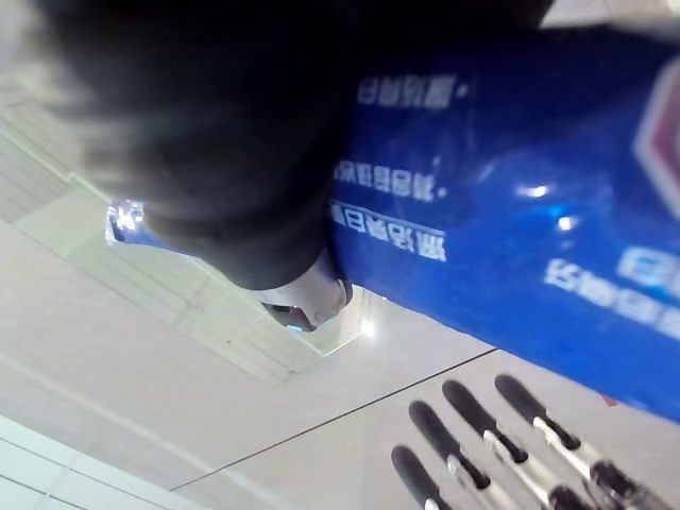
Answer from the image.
> Tell me how far it is between the spot at pixel (332, 279) and the spot at pixel (302, 158).
1. 3.8 cm 2. 2.7 cm
1
> Please tell me the depth of the spot at pixel (315, 253) as seen from the camera.
1. 8.1 cm 2. 12.7 cm
1
> How far is the spot at pixel (388, 148) from where the picture was taken?
1. 6.1 cm 2. 12.1 cm
1
> What's the as-the-crow-flies distance from the spot at pixel (447, 284) to the spot at pixel (388, 148)?
1. 3.0 cm 2. 5.7 cm 3. 10.7 cm 4. 1.6 cm
1
> Camera-to-spot at pixel (302, 158) range?
1. 3.9 cm 2. 6.0 cm 3. 9.4 cm
2
> How far from the camera would you say the spot at pixel (267, 276) is?
1. 3.8 cm 2. 8.0 cm
2
> From where this photo was taken, how far away is the spot at pixel (447, 284)?
1. 16.1 cm 2. 6.7 cm 3. 25.0 cm 4. 10.4 cm
2
> The spot at pixel (100, 24) or the spot at pixel (332, 279), farther from camera?
1. the spot at pixel (332, 279) 2. the spot at pixel (100, 24)
1
